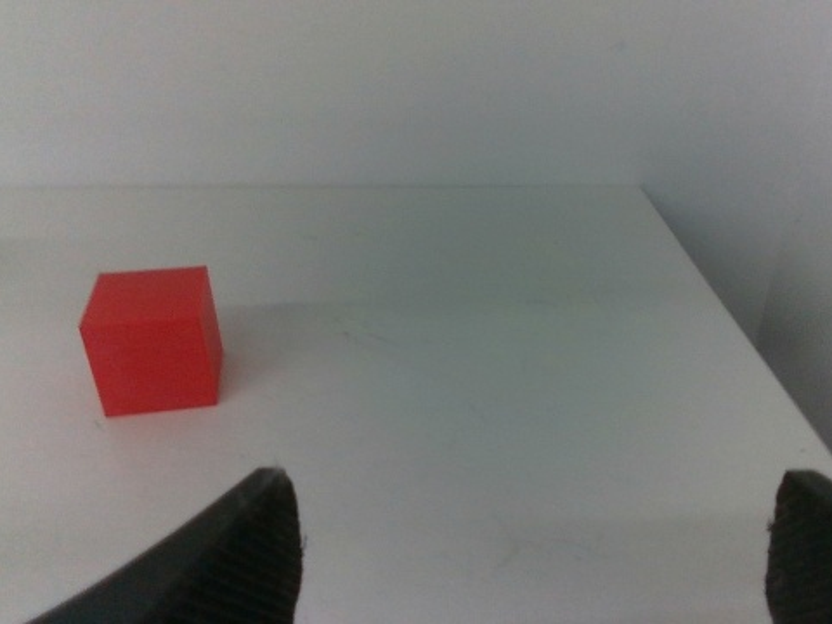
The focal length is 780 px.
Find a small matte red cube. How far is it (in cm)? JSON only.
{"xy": [148, 328], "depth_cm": 35.0}
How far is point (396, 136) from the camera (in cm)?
61.5
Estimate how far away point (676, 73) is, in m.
0.61
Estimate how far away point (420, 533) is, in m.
0.32
